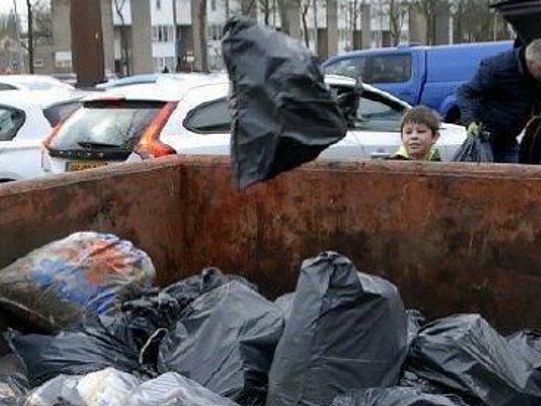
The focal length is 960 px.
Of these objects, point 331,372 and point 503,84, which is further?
point 503,84

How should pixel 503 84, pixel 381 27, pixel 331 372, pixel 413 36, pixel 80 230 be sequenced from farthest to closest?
pixel 381 27
pixel 413 36
pixel 503 84
pixel 80 230
pixel 331 372

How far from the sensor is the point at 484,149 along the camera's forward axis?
5443 mm

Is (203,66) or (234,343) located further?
(203,66)

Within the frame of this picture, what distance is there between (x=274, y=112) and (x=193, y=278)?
108 centimetres

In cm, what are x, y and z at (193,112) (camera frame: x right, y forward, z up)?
(-52, 647, 60)

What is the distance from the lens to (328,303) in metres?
3.05

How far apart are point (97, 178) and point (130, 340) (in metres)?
0.89

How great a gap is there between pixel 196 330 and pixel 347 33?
7463 centimetres

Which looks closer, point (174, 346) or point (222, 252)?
point (174, 346)

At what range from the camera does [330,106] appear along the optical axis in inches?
129

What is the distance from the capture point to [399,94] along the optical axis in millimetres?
14478

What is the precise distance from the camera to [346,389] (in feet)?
9.74

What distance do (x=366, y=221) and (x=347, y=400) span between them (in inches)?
58.7

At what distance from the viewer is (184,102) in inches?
257

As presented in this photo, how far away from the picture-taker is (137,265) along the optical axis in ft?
13.1

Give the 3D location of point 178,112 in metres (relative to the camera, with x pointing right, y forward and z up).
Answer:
(-0.62, 6.46, 0.60)

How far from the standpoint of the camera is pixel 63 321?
370 centimetres

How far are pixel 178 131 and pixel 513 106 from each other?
211cm

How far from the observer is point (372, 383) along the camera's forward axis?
119 inches

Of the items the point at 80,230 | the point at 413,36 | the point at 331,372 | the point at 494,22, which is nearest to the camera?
the point at 331,372

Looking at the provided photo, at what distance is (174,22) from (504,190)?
223 feet

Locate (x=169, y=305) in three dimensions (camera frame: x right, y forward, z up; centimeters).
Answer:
(-39, 372, -40)
